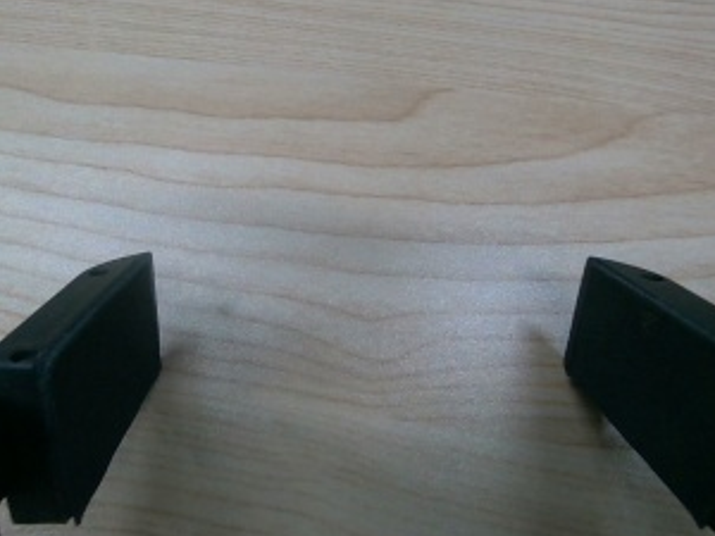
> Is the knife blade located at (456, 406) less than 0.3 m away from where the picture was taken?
I'd need a view that shows the knife blade, and this one doesn't.
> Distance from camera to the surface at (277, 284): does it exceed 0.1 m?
Yes.
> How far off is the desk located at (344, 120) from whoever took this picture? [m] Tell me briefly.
0.170 m.
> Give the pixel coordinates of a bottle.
I can't spot any bottle.
